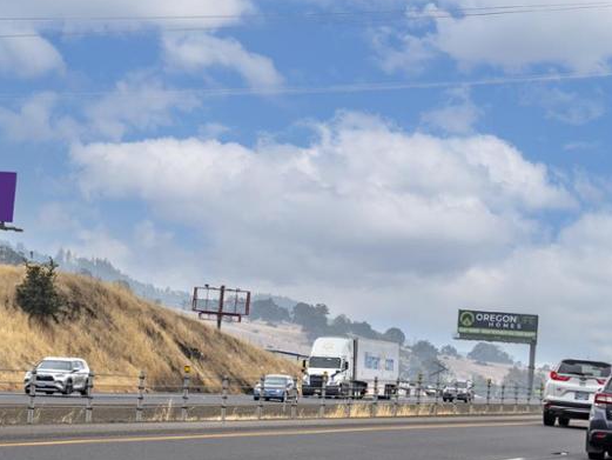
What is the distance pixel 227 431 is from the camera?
28.3 metres

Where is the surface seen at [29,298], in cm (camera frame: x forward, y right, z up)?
(7960, -1587, -392)

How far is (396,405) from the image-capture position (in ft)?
156

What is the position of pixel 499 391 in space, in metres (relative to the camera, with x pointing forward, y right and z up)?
(65.75, 9.17, -7.62)

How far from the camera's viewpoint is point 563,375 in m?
40.7

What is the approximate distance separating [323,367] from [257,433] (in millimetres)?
51271

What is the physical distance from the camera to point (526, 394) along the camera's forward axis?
70968mm

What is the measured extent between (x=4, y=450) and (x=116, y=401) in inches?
1116

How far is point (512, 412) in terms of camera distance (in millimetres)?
58343

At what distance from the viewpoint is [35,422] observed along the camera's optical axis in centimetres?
2795

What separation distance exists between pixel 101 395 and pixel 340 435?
28367 millimetres

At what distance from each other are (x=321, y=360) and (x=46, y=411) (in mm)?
50250

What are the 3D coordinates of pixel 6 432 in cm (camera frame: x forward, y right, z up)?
(2348, -507, -342)

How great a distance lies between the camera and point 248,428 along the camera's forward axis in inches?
1178

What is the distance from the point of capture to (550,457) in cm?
2422

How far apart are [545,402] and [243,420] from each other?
1045 centimetres

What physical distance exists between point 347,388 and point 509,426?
36297 millimetres

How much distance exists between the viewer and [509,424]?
135 feet
